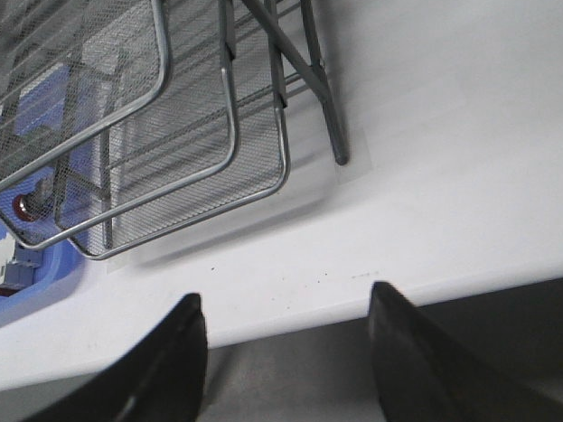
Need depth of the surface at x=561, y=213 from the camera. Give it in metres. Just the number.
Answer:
0.259
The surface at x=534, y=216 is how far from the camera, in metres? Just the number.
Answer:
0.267
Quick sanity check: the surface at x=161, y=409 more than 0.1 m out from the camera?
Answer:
no
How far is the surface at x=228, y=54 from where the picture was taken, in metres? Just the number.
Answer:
0.264
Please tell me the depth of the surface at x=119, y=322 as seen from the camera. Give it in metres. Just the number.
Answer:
0.451
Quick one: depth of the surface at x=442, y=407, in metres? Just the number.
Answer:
0.069
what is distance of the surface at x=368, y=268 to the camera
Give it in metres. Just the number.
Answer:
0.315
